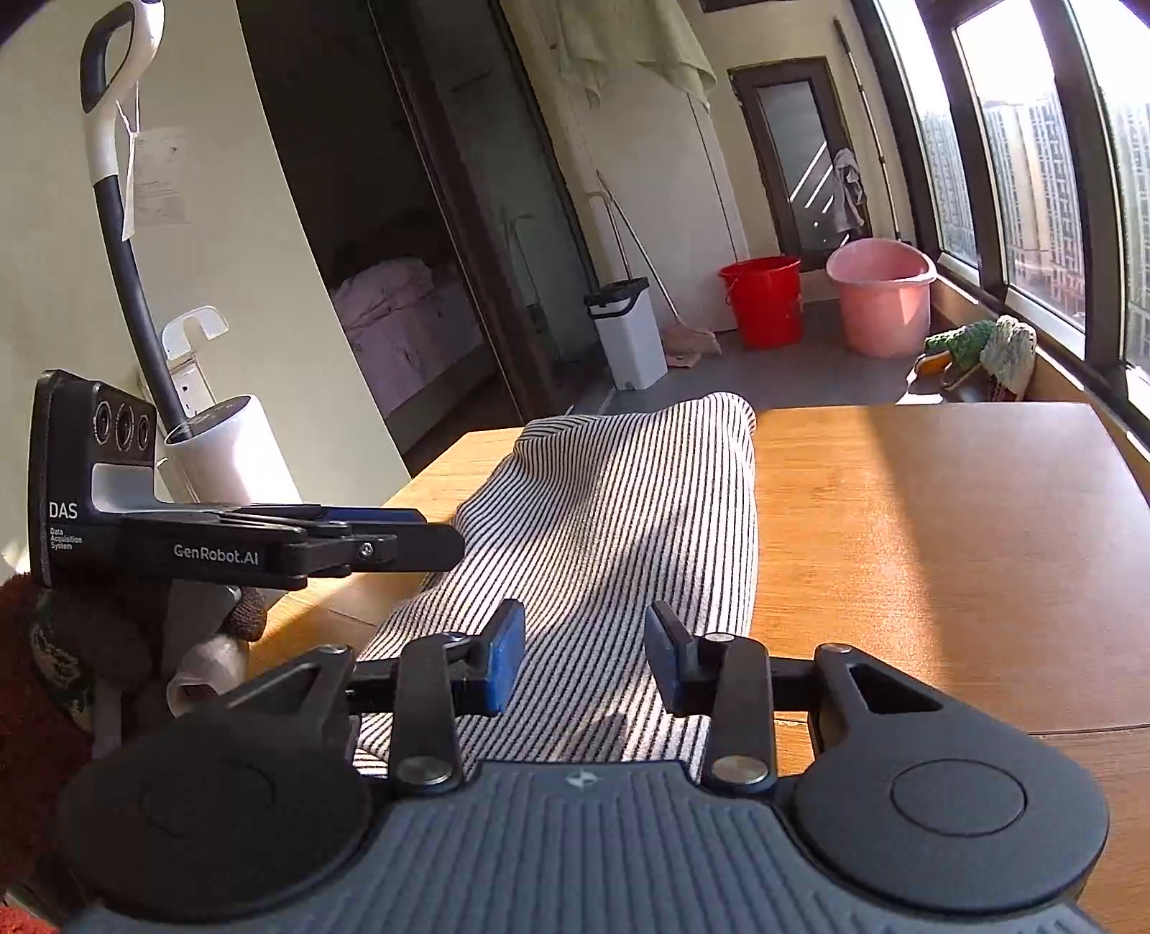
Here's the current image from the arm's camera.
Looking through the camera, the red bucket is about 1.88 meters away.
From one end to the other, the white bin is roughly 0.41 meters.
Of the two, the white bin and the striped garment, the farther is the white bin.
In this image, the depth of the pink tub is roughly 1.53 meters.
